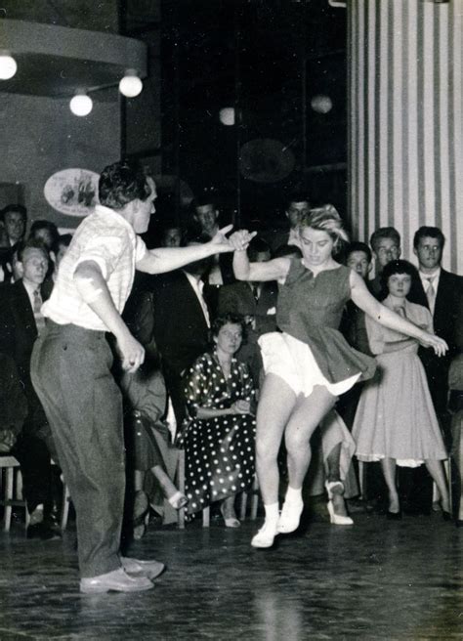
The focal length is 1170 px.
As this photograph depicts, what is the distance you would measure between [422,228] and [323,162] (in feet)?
19.1

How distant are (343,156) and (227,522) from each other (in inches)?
273

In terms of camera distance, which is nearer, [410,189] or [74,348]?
[74,348]

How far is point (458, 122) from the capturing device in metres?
8.23

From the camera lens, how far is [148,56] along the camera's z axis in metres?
14.4

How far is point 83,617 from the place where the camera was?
4.34 m

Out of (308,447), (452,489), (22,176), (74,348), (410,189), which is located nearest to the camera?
(74,348)

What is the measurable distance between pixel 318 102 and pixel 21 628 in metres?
10.1

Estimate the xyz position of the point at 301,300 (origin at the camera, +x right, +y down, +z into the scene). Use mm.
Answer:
(336, -96, 5613)

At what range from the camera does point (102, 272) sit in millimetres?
4535

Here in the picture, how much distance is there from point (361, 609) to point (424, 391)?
117 inches

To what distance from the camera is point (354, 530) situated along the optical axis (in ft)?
21.8

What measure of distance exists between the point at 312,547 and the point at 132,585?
149 centimetres

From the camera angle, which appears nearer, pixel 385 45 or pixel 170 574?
pixel 170 574

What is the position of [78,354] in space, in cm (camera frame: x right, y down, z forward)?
(-61, 13, 463)

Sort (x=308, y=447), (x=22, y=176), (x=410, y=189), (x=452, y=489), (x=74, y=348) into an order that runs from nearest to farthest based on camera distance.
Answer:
(x=74, y=348)
(x=308, y=447)
(x=452, y=489)
(x=410, y=189)
(x=22, y=176)

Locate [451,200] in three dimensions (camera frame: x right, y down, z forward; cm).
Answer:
(157, -85, 831)

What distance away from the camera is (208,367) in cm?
705

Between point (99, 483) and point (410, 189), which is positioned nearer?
point (99, 483)

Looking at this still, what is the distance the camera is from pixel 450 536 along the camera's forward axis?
6.39 m

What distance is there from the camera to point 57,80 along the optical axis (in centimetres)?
1180

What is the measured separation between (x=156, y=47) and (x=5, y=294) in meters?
8.34

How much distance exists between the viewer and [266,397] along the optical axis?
5512mm
